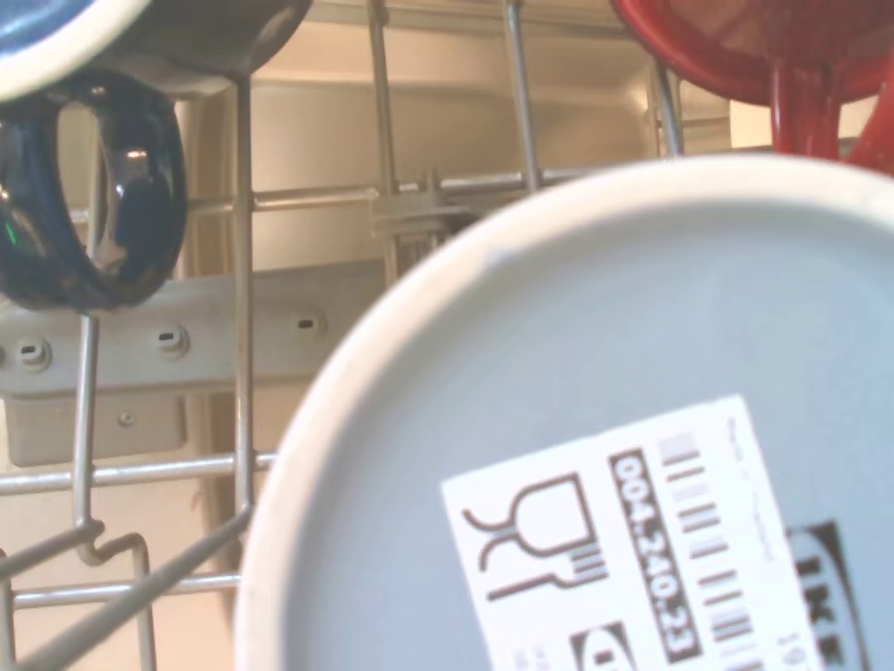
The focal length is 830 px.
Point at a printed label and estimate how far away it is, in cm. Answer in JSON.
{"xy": [625, 548], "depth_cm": 6.6}
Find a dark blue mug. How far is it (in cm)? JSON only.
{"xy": [113, 42], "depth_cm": 10.2}
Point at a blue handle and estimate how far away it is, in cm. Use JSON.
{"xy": [48, 271], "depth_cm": 13.3}
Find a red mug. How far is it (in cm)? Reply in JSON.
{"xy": [796, 56], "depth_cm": 16.1}
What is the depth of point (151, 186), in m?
0.170
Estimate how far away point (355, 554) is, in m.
0.065
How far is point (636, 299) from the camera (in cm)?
6.6
